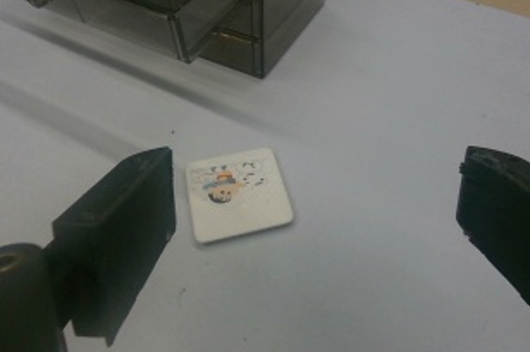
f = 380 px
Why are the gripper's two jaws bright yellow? They are black, not yellow.
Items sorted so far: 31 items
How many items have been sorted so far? A total of 31 items have been sorted so far.
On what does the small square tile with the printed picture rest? On a pale, flat surface.
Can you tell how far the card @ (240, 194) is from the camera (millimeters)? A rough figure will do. Looking through the camera, the card @ (240, 194) is about 228 mm away.
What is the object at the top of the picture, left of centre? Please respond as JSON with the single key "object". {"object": "translucent container with an open drawer"}
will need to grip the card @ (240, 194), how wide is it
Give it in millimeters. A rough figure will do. Measured across, the card @ (240, 194) comes to 57 mm.
